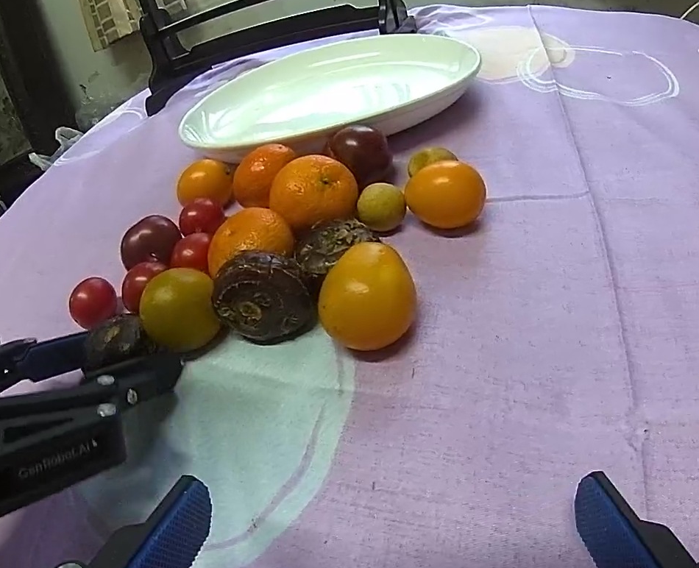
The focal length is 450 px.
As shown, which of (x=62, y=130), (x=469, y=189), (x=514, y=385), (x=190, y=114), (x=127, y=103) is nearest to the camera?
(x=514, y=385)

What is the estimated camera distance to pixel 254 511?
141 mm

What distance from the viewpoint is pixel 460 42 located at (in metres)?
0.361

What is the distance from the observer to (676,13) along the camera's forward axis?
2.452 ft

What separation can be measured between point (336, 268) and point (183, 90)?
582mm

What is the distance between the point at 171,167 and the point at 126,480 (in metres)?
0.296

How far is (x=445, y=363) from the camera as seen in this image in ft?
0.546

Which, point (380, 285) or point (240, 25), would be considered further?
point (240, 25)

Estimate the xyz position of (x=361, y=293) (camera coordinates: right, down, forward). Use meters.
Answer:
(0.004, 0.004, 0.164)

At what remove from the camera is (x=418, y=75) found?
1.249ft

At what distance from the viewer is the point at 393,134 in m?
0.314

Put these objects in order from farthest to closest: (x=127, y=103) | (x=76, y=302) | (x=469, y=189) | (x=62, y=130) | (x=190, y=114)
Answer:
(x=62, y=130) → (x=127, y=103) → (x=190, y=114) → (x=76, y=302) → (x=469, y=189)

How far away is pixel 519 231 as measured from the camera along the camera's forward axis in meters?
0.212

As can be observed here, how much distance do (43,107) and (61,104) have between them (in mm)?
94

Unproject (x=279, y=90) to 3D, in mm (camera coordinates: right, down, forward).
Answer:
(-75, -200, 435)

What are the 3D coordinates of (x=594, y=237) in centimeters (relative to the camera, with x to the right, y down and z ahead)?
(11.6, -2.6, 19.5)

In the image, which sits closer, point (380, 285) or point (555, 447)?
point (555, 447)

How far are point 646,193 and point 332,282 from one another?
17.9cm

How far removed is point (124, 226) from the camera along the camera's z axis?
1.071 feet

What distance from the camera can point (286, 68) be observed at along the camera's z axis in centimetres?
45.0

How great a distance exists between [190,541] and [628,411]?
0.468 feet

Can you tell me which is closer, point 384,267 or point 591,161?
point 384,267

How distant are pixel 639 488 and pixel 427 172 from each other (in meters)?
0.168
